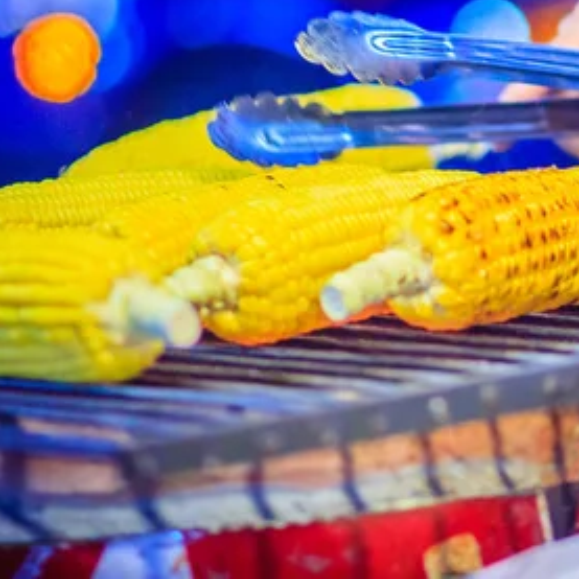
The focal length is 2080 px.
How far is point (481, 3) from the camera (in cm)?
100.0
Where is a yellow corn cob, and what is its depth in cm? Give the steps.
Pixel: (201, 149)
Edges: (63, 174), (469, 149)
Apparent size = √((469 - 63)² + (174 - 149)²) = 407 px
Real size ≈ 19.0 cm
Depth = focal length × real size / apparent size = 2080 × 19.0 / 407 = 97.1 cm
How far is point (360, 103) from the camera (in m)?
0.974
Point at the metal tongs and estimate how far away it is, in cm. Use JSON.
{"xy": [485, 122], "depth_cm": 97.4}
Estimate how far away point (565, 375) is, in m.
0.721
